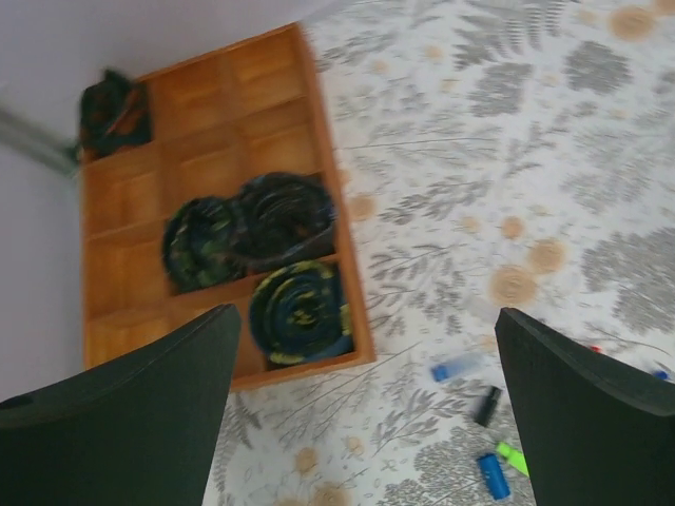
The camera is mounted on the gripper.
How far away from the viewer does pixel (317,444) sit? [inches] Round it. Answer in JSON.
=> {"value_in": 16}
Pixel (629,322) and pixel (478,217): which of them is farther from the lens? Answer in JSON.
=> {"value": "pixel (478,217)"}
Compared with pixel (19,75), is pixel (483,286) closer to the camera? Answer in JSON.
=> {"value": true}
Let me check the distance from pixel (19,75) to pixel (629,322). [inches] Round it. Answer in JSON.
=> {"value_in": 24}
